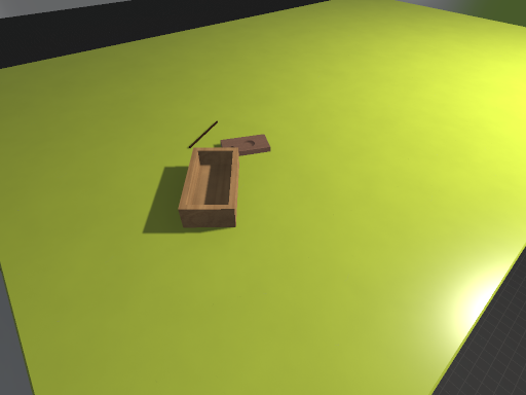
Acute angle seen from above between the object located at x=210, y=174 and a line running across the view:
89 degrees
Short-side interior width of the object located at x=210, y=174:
4.6 centimetres
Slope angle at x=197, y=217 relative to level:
90 degrees
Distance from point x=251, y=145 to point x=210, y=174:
8.6 centimetres
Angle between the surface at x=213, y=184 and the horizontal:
0 degrees
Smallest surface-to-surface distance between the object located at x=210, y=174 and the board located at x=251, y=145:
1.6 centimetres
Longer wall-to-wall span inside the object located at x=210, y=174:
9.8 centimetres
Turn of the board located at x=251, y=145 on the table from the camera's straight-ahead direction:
74 degrees
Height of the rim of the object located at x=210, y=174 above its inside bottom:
2.4 centimetres
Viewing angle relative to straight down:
45 degrees
